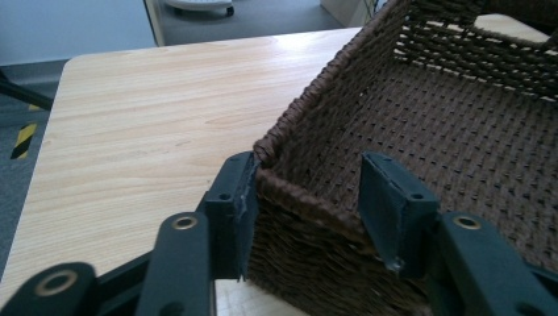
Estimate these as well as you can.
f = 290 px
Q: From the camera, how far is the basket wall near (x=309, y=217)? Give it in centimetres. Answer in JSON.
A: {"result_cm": 11.7}
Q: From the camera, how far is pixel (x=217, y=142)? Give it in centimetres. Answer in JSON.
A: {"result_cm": 29.9}
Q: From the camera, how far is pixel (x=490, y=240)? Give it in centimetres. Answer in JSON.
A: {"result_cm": 6.1}
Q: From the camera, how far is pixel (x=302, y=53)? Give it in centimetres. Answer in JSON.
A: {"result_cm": 43.1}
